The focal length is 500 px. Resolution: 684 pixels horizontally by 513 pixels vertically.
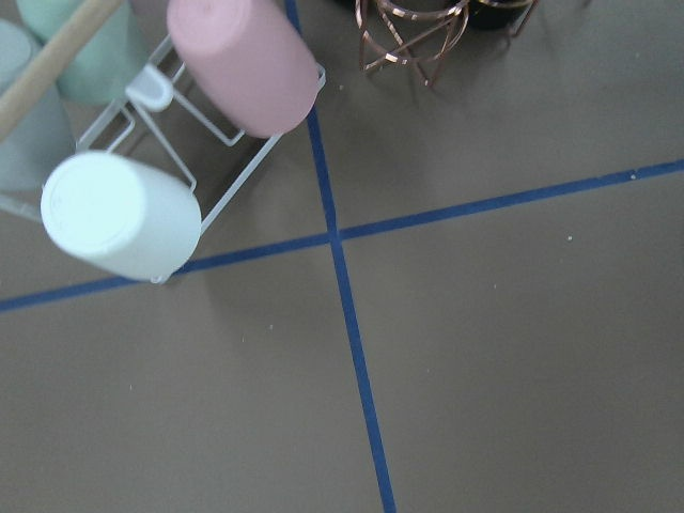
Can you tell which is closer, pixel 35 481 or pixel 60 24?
pixel 60 24

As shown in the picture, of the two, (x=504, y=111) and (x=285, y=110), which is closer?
(x=285, y=110)

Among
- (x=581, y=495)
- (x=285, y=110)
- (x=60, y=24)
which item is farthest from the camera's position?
(x=581, y=495)

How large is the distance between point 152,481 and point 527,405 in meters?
0.318

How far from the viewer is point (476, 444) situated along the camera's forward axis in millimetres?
412

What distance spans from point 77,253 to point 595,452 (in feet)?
1.360

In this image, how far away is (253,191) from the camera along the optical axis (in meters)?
0.435

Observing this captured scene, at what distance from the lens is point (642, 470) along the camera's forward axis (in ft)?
1.343

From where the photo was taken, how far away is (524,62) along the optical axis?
44.3 cm

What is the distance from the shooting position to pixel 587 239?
428 mm

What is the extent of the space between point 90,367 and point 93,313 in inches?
1.77

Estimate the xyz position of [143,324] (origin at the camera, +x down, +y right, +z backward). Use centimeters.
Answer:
(5.5, -16.9, -42.4)

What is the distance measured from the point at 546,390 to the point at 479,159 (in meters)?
0.205

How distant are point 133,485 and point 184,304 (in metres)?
0.155

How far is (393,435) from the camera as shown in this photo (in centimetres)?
41.3

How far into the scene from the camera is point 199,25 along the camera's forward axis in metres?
0.283

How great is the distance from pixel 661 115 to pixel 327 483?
0.430 m

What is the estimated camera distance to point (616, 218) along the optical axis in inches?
16.92

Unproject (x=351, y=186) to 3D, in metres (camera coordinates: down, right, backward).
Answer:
(-0.064, 0.007, -0.435)

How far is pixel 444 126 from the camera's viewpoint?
0.439 metres

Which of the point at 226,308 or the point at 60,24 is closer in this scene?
the point at 60,24

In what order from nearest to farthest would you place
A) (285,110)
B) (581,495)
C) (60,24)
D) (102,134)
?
(60,24) → (285,110) → (581,495) → (102,134)

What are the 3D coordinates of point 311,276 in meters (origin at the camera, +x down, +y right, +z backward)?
(0.014, -0.027, -0.427)
